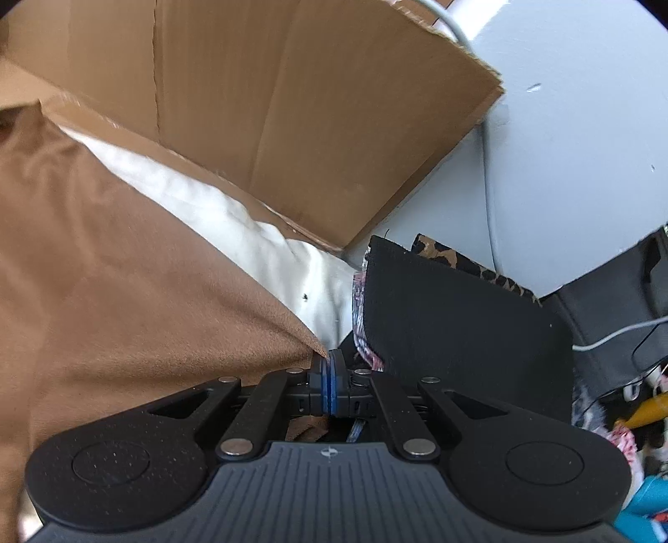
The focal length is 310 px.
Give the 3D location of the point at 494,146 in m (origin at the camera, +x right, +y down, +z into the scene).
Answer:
(0.116, -0.097, 0.188)

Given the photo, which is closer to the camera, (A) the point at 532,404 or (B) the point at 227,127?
(A) the point at 532,404

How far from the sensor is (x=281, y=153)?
0.228 metres

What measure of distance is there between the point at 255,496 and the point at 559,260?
306 millimetres

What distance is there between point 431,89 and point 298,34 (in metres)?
0.081

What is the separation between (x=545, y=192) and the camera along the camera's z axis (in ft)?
0.648

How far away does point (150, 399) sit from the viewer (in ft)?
0.546

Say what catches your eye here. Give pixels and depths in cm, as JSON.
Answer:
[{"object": "black folded garment", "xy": [459, 317], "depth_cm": 17.7}]

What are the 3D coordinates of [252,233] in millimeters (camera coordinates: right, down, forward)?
(-61, -39, 238)

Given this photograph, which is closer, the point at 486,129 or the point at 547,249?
the point at 486,129

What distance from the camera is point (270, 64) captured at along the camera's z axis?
162 mm

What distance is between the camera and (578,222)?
20.2cm

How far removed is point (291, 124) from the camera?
0.658 ft

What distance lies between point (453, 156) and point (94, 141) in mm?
330

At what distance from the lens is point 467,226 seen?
9.74 inches

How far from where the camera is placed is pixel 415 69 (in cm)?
13.3

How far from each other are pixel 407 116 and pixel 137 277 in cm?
20.4
